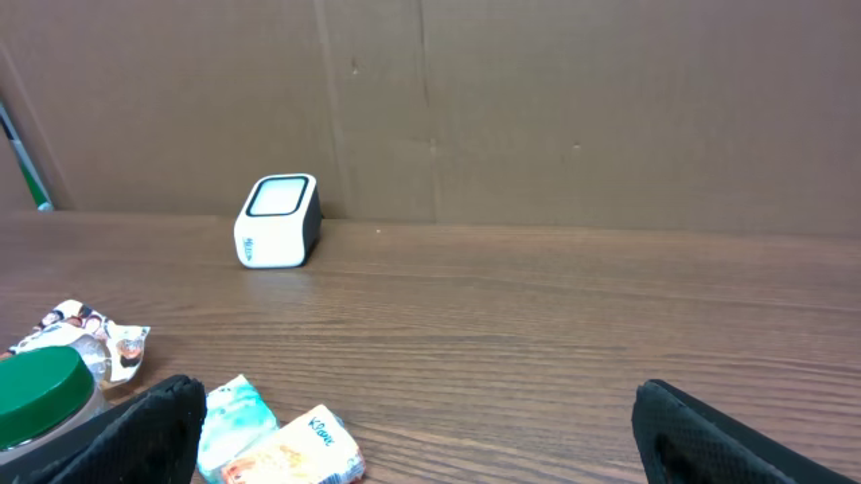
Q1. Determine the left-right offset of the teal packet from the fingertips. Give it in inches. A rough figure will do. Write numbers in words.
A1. five inches to the left

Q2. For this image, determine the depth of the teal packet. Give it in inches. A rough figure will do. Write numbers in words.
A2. eleven inches

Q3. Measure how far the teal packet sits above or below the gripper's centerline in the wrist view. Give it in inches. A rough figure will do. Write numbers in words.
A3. six inches down

